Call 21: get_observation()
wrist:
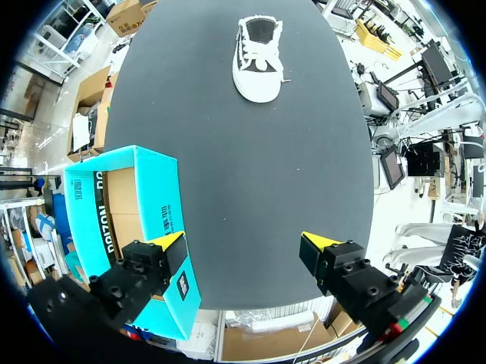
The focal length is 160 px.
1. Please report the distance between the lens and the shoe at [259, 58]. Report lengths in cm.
22.9
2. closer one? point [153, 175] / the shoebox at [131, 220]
point [153, 175]
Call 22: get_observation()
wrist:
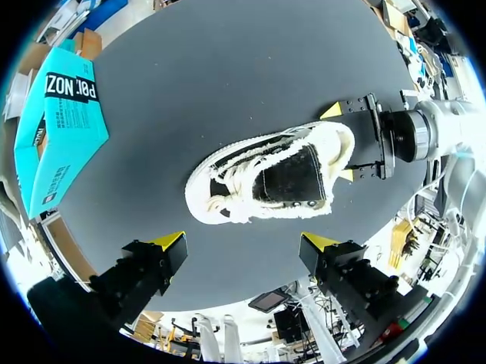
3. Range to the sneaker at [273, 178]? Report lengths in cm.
16.4
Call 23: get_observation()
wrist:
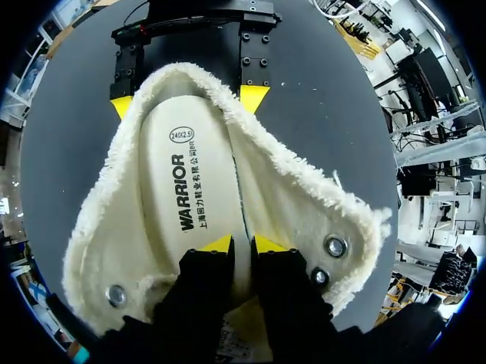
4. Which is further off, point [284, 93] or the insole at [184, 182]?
point [284, 93]
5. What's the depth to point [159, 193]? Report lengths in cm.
9.3
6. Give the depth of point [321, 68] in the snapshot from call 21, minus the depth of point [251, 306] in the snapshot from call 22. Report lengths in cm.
-62.2
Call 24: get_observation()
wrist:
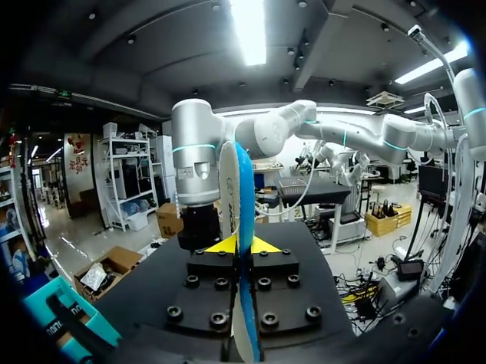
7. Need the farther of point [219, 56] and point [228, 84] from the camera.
point [228, 84]
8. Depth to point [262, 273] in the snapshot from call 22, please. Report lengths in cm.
30.7
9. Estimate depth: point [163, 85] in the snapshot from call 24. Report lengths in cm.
339.2
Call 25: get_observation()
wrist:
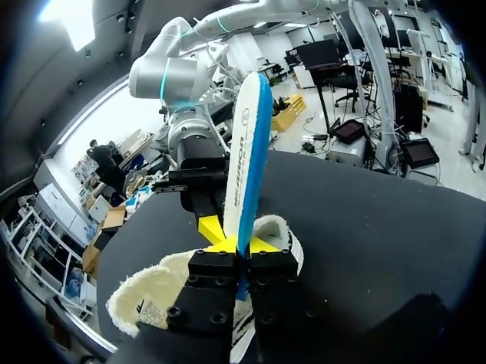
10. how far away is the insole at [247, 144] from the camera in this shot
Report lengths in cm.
8.5
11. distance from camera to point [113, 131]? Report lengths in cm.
318.5
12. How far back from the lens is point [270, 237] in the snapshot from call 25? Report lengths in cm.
19.3
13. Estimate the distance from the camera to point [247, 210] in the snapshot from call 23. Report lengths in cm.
10.3
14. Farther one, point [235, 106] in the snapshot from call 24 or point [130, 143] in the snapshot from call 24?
point [235, 106] in the snapshot from call 24
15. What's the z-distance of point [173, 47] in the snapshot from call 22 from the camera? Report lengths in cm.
18.6
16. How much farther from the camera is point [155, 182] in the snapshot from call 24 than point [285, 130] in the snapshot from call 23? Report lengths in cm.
345.0
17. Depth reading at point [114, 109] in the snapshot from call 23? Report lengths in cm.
10.9
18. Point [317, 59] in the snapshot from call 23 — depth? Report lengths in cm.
15.0
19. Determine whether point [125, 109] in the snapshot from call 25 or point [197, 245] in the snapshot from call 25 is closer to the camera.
point [197, 245] in the snapshot from call 25
